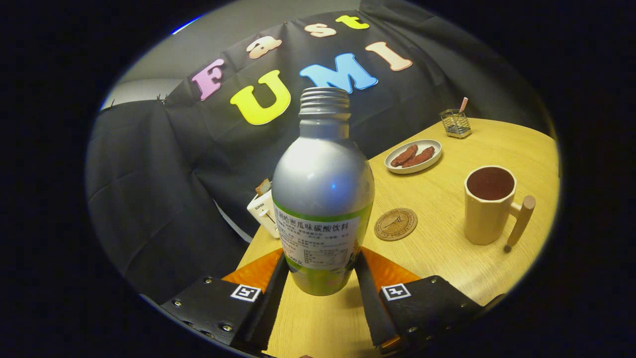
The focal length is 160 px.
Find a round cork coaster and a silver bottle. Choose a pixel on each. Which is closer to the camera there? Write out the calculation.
Round cork coaster: at (395, 224), depth ≈ 29.4 cm
Silver bottle: at (323, 189), depth ≈ 7.3 cm
Depths: 7.3 < 29.4
Answer: silver bottle
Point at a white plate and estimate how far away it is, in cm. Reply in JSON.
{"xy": [397, 169], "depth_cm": 44.6}
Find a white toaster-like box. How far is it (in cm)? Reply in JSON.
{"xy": [263, 211], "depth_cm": 43.5}
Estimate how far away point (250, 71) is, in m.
0.616
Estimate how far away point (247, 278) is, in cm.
8.3
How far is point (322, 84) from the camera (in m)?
0.661
